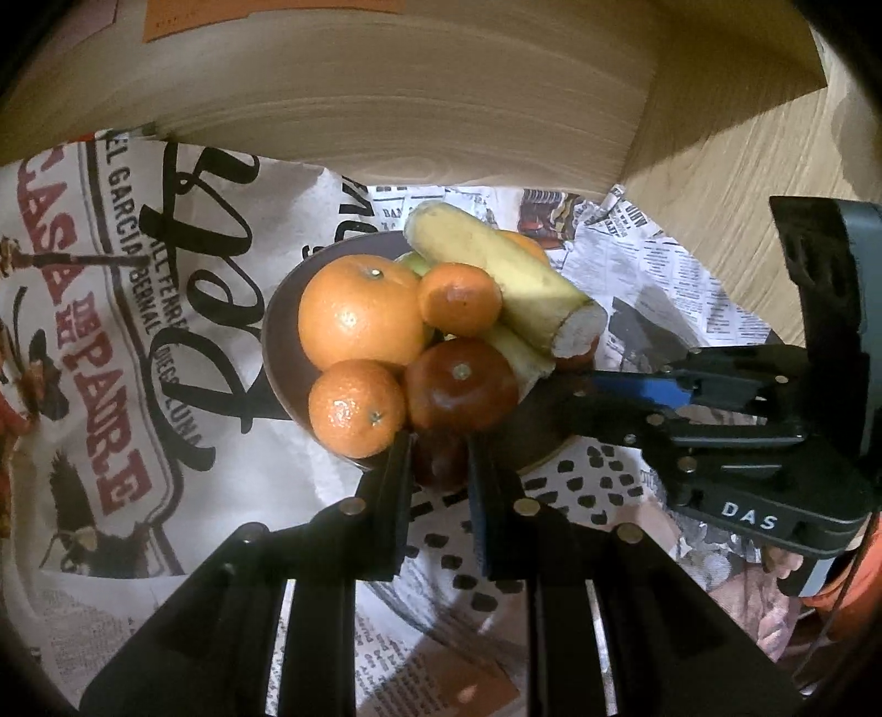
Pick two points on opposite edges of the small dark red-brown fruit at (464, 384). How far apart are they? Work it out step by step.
Real size ≈ 4.5 cm
Edges: (406, 395), (514, 376)
Apparent size = √((514 - 406)² + (395 - 376)²) = 110 px
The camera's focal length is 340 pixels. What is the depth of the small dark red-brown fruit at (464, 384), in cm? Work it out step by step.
Distance from the camera = focal length × real size / apparent size = 340 × 4.5 / 110 = 13.9 cm
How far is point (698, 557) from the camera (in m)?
0.121
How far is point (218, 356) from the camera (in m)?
0.165
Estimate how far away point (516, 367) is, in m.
0.153
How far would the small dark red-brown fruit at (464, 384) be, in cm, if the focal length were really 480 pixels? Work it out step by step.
Distance from the camera = focal length × real size / apparent size = 480 × 4.5 / 110 = 19.6 cm
